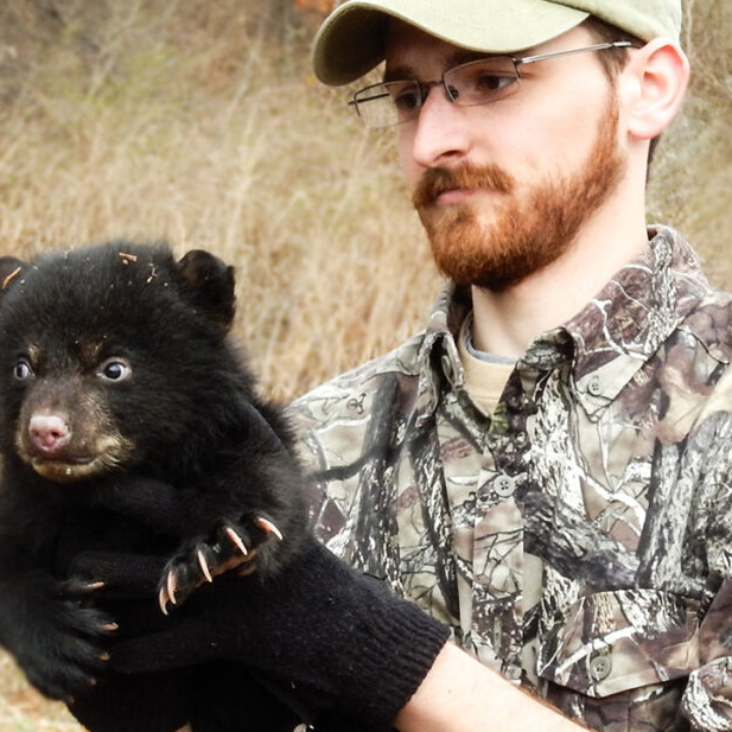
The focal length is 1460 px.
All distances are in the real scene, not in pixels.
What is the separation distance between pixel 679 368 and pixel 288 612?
0.78 meters

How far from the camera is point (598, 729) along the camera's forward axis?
7.29 ft

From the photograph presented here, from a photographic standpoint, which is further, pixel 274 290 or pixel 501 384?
pixel 274 290

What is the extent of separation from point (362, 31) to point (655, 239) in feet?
2.32

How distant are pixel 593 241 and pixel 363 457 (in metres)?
0.58

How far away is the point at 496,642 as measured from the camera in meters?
2.37

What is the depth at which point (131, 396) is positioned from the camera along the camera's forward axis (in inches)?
98.9

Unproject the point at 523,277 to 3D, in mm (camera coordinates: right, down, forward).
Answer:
(287, -161, 2678)

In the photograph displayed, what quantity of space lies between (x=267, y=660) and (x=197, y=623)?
0.13 meters

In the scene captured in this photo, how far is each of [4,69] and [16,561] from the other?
1299 cm

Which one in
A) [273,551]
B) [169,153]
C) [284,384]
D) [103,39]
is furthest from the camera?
[103,39]

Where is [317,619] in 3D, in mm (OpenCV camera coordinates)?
(-73, 380, 2167)

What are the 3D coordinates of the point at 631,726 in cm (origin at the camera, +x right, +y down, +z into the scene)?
(41, 56, 224)

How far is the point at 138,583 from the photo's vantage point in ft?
7.36

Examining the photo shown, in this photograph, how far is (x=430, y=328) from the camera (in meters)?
2.71

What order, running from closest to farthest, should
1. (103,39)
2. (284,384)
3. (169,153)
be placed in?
(284,384), (169,153), (103,39)

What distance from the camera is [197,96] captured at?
11951 millimetres

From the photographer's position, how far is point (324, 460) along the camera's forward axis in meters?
2.70

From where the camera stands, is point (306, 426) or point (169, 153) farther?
point (169, 153)

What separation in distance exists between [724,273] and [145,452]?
6.03 meters

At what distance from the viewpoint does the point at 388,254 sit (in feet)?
24.5

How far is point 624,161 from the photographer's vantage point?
2.71 meters

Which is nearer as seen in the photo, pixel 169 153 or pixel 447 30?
pixel 447 30
